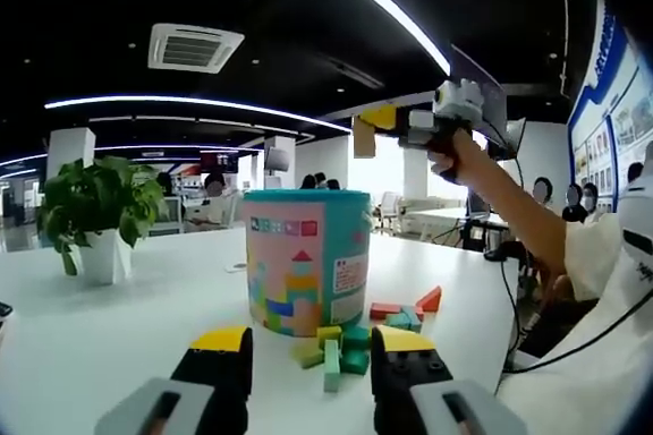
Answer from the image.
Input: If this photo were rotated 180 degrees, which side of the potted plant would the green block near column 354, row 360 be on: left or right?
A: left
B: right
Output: A
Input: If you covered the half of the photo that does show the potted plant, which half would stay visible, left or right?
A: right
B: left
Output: A
